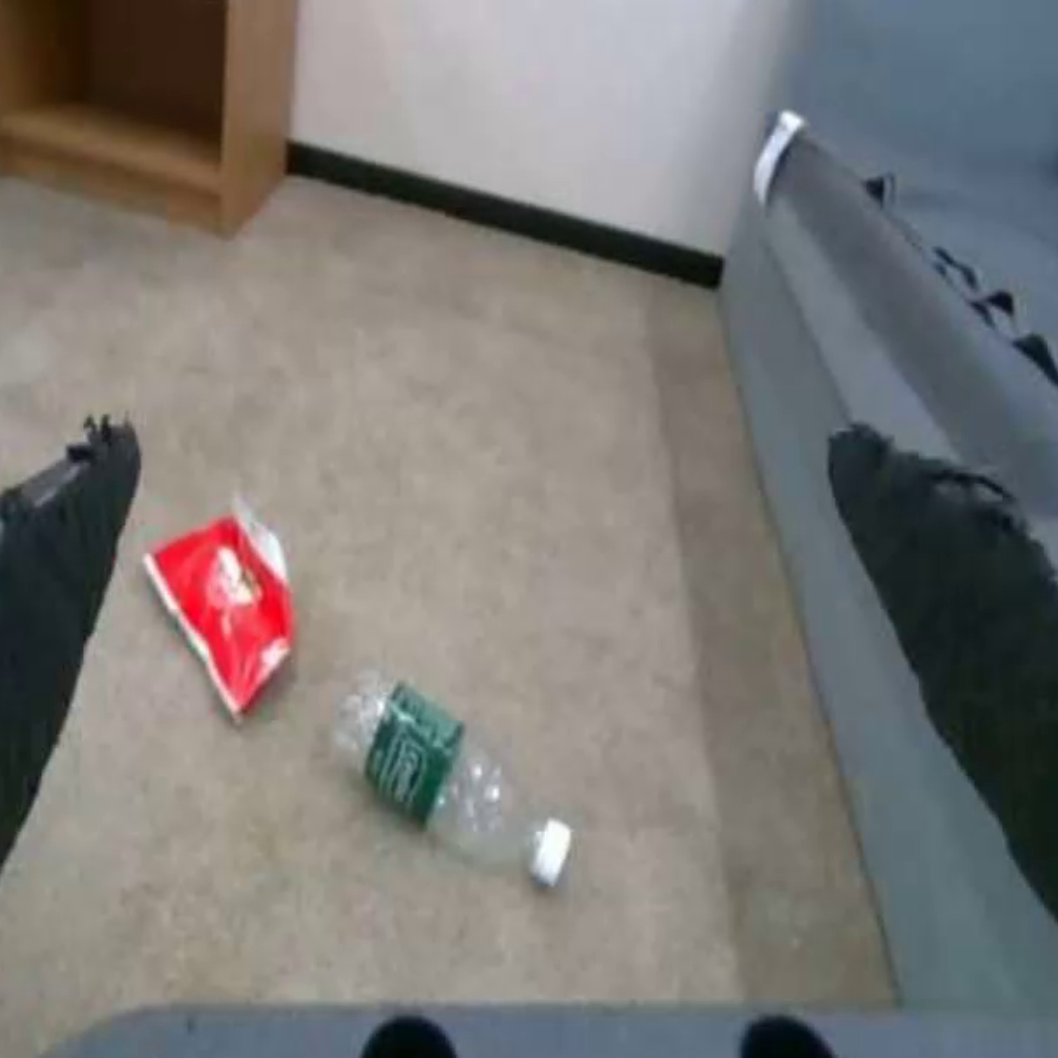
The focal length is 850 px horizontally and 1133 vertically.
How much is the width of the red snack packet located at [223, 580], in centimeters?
Around 8.9 cm, I'd say.
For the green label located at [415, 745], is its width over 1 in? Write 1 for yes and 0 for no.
1
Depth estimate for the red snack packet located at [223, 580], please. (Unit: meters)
That's 0.700 m.
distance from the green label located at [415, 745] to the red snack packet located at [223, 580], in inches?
8.1 in
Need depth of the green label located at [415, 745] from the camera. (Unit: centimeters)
Roughly 59.1 cm from the viewpoint.
